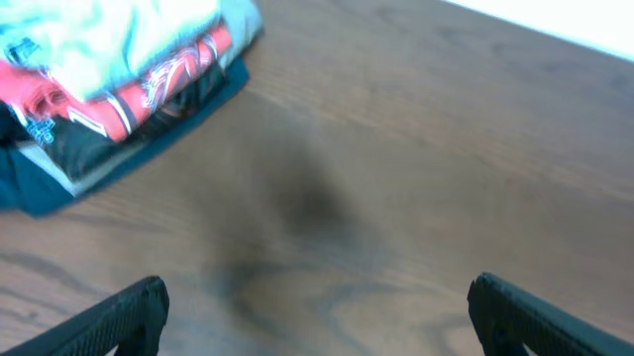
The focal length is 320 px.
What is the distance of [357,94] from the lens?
0.42 metres

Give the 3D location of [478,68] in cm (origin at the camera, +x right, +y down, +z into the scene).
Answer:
(25.1, -17.3, 50.2)

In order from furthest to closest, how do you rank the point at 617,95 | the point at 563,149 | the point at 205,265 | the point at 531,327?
the point at 617,95
the point at 563,149
the point at 205,265
the point at 531,327

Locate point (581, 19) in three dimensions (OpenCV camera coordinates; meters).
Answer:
(0.459, -0.280, 0.559)

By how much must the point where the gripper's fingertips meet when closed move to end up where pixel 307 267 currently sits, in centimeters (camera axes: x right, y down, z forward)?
(-1.0, 5.2, 21.4)

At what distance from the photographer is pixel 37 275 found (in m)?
0.26

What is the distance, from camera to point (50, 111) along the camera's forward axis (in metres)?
0.25

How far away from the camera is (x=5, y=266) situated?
0.851ft

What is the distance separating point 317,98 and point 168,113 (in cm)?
18.1

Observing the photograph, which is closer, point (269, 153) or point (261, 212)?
point (261, 212)

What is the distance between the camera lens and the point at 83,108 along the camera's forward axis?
0.24 m

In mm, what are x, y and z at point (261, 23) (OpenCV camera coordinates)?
(-76, -202, 416)

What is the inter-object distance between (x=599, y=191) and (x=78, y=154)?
1.979 ft

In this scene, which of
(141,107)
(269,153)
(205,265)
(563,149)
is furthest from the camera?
(563,149)

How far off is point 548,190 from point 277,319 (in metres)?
0.38

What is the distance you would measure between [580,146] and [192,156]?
532mm

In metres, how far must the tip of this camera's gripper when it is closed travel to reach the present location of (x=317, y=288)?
0.22

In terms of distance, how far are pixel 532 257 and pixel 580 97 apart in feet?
1.08

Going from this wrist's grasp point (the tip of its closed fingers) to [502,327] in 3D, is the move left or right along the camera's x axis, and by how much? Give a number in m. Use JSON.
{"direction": "right", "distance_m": 0.047}

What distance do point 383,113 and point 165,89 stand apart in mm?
259

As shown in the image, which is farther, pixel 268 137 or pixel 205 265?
pixel 268 137

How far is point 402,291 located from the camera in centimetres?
31.7

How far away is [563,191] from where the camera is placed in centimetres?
42.0

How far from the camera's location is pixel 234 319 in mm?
276

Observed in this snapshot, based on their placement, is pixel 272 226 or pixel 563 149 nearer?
pixel 272 226

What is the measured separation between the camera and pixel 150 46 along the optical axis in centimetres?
26.4

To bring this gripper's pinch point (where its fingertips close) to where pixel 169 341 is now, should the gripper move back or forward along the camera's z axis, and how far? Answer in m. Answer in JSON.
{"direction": "forward", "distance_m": 0.163}
